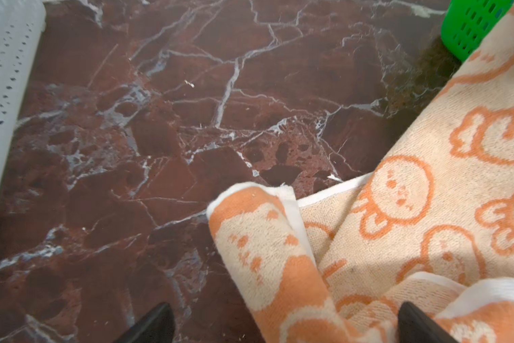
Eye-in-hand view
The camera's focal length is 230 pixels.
Does the cloth at (481, 204) sit on the left-hand side of the gripper in this picture? Return a boolean. false
Along the gripper's forward direction, how far do the fingertips have left to the cloth at (481, 204), in metres? Looks like 0.064 m.
